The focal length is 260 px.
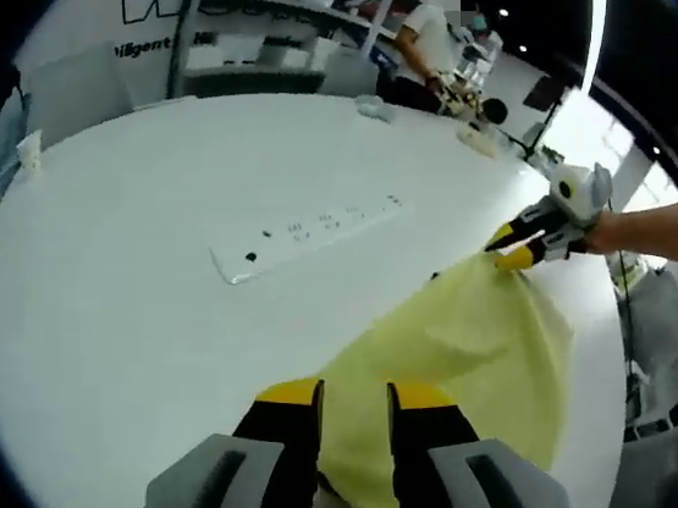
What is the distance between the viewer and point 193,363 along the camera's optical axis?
15.0cm

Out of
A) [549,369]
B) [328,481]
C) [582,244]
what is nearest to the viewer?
[328,481]

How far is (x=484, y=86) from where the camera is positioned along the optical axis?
3774 millimetres

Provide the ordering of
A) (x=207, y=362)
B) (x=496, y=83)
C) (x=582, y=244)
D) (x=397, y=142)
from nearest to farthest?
1. (x=207, y=362)
2. (x=582, y=244)
3. (x=397, y=142)
4. (x=496, y=83)

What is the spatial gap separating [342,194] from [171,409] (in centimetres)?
30.8

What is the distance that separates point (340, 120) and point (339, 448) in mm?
662

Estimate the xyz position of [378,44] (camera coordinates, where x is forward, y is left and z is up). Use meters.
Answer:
(2.359, -0.398, 2.550)

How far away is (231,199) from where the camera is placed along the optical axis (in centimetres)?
28.0

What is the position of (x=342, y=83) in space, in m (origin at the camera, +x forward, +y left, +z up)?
(1.638, 0.001, 1.273)

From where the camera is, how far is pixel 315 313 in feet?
0.681

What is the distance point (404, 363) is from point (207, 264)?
18.8 cm

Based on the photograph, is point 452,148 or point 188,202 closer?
point 188,202

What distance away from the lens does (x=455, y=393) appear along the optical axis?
17.3 centimetres

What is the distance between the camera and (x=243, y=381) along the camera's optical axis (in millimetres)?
153

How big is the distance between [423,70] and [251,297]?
50.60 inches

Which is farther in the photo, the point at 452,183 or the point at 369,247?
the point at 452,183

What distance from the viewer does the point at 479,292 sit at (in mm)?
262

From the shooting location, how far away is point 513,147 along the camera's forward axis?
141.7cm

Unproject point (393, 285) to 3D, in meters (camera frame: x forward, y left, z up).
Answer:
(0.251, -0.054, -0.031)

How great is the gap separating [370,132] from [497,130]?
151.1 cm

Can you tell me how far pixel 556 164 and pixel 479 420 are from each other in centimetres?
396.3

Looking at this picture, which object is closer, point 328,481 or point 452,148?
point 328,481

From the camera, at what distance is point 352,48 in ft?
5.845
